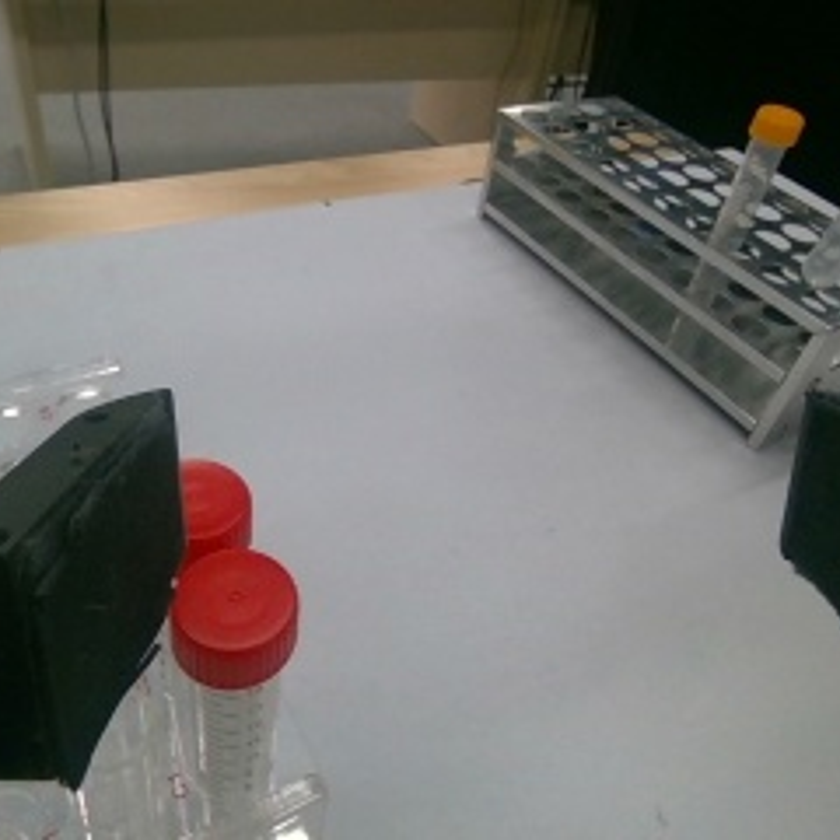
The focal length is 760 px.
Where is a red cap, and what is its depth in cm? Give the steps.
Position in the image: (232, 614)
Endpoints: (232, 551), (232, 687)
Size in the image = 687 − 551 = 136 px
Physical size ≈ 2.2 cm
Depth = focal length × physical size / size in the image = 760 × 2.2 / 136 = 12.3 cm
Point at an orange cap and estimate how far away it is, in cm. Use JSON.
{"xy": [775, 131], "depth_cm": 34.3}
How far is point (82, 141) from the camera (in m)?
1.549
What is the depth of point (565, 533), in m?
0.312
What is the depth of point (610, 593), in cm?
29.2
